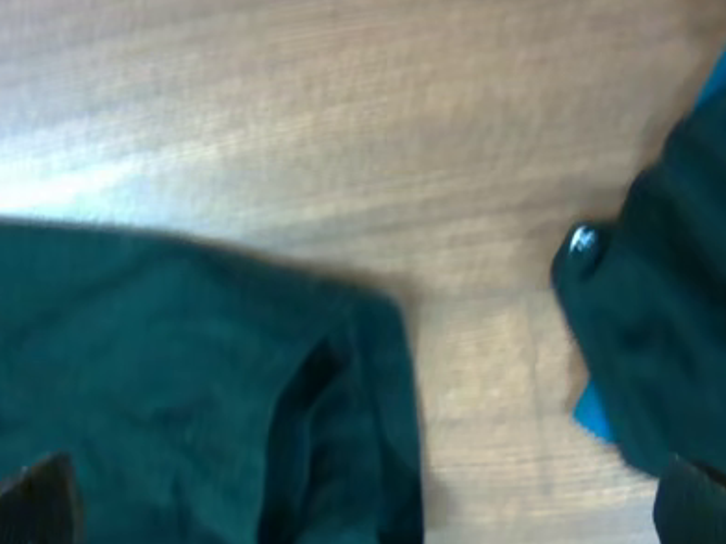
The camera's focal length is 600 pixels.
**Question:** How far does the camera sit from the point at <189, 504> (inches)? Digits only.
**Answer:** 12

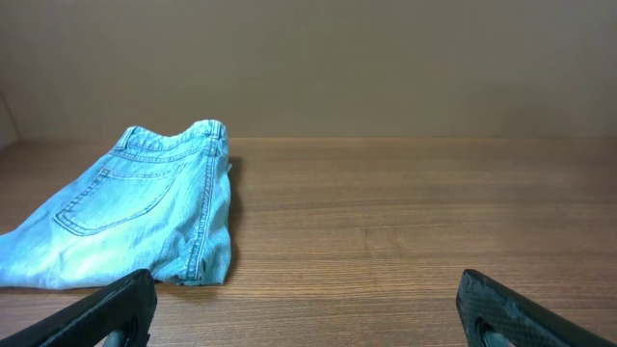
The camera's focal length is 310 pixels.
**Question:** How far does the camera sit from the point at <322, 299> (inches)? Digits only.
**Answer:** 12

